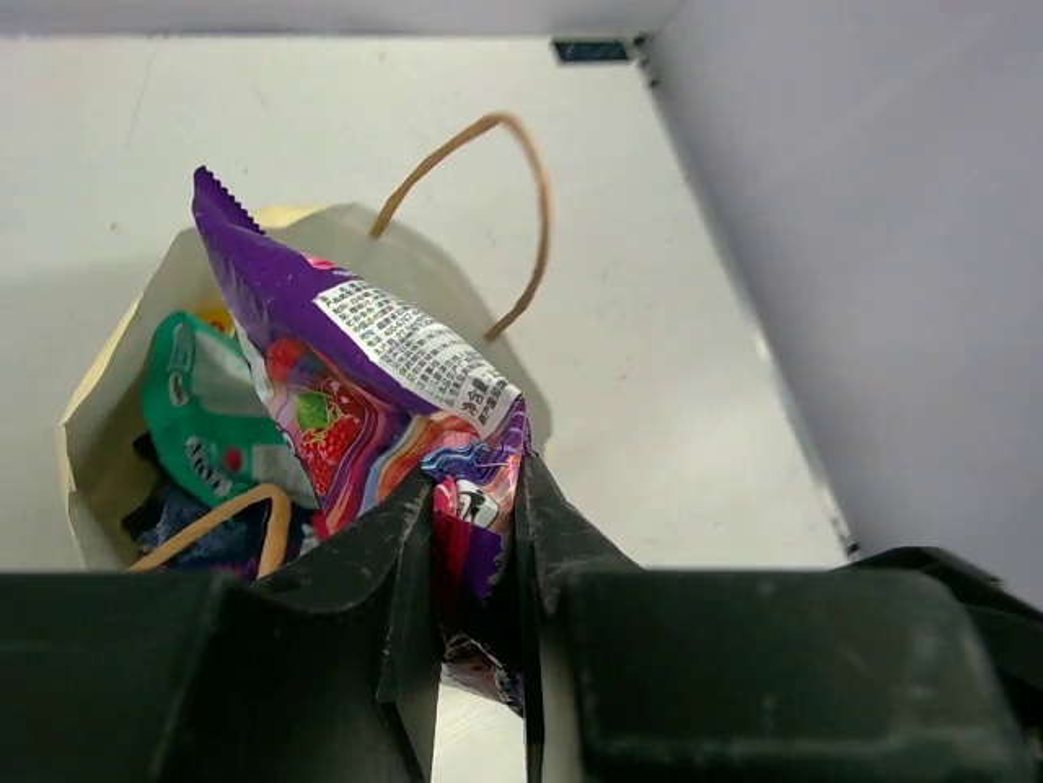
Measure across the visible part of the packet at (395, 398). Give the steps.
Actual span: about 5.3 cm
Opposite edges: (312, 480), (459, 337)
Apparent span = sqrt((459 - 312)^2 + (480 - 337)^2) = 205 px
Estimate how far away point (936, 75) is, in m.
0.557
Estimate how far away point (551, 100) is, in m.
0.704
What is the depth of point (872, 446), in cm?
70.0
